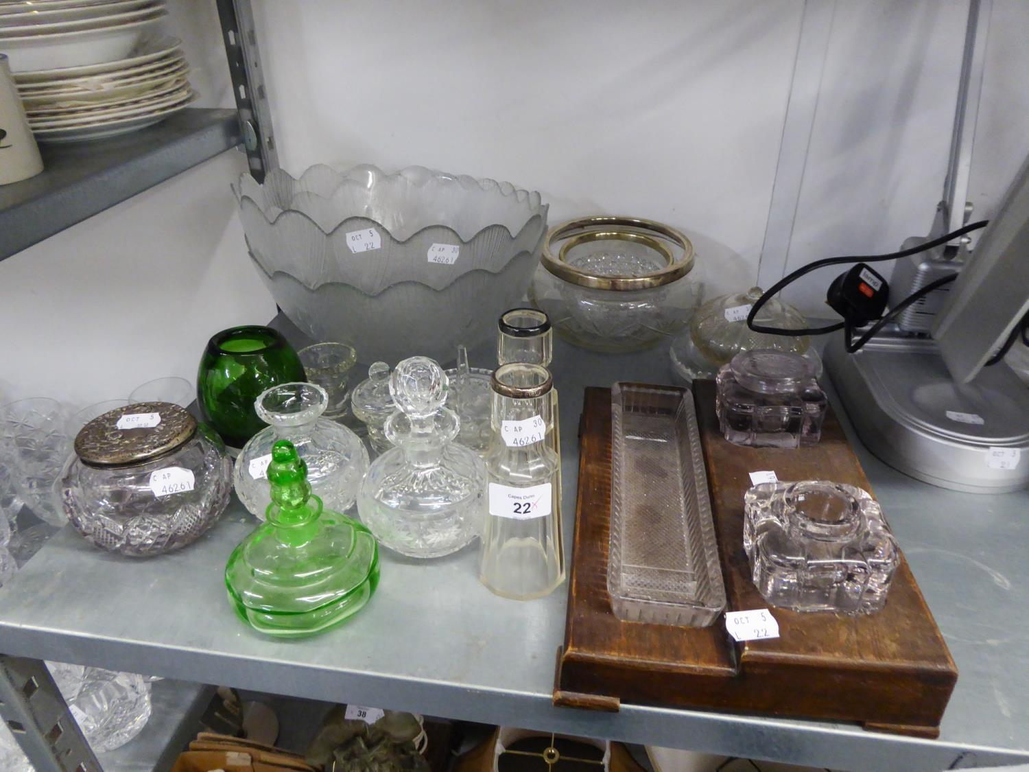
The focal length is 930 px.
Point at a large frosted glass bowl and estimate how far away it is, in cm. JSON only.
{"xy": [393, 254], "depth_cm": 63.0}
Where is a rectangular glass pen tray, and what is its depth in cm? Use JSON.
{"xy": [660, 510], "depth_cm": 60.2}
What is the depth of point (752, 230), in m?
0.822
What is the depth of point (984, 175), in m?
0.760
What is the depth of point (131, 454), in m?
0.550
